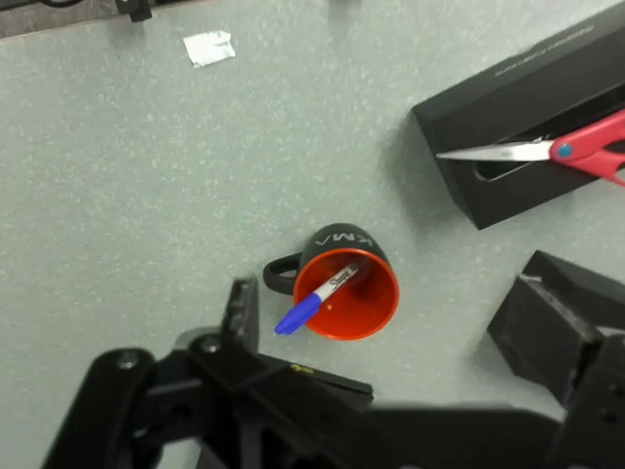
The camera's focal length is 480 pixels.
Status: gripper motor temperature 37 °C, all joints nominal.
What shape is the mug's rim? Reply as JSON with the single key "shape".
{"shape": "round"}

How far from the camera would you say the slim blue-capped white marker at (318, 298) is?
40.2 centimeters

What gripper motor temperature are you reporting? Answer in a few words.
37 °C

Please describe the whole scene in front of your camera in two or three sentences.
A dark mug with an orange-red inside lies on its side on a pale grey-green speckled surface, with a blue-capped marker sticking out of it. To the right are black box-like objects, one with a pair of scissors resting on it. Dark gripper parts fill much of the bottom of the view.

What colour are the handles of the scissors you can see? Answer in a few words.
Red

